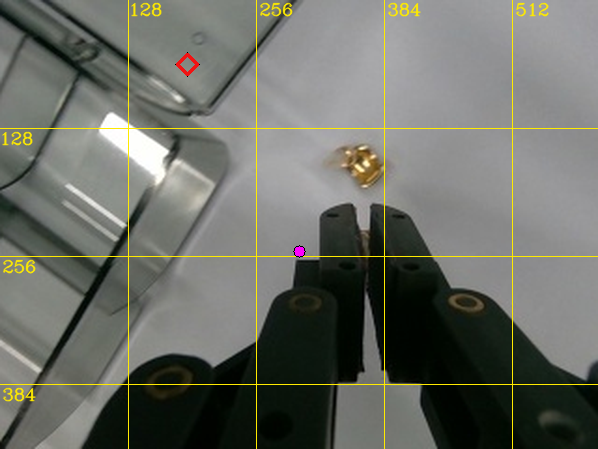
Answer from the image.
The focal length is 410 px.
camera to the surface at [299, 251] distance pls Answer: It's roughly 13.8 cm from the lens.
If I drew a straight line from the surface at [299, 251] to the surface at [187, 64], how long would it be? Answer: Straight line: 7.2 cm.
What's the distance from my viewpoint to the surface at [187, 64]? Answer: Depth: 13.5 cm.
